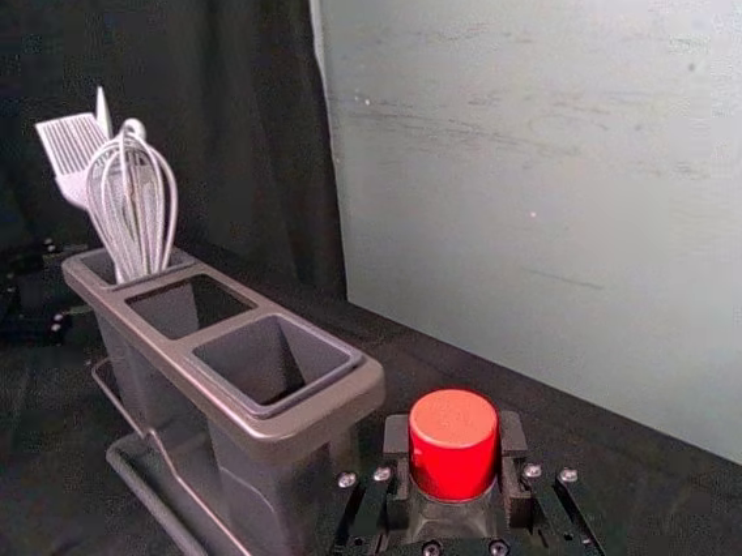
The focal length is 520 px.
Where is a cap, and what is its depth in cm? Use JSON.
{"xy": [446, 470], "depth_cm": 14.2}
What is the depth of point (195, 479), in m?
0.336
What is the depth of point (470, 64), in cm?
73.3
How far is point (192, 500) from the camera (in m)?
0.330
